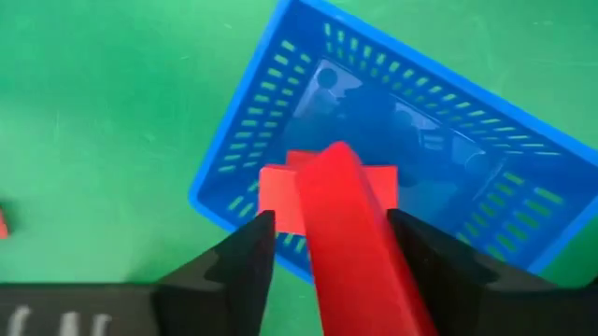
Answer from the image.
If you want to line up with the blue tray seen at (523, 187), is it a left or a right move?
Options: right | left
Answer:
right
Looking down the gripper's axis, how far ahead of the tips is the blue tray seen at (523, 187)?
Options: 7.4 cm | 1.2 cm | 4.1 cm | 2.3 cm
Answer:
4.1 cm
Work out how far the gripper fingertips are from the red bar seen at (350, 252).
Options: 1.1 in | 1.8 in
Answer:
1.1 in
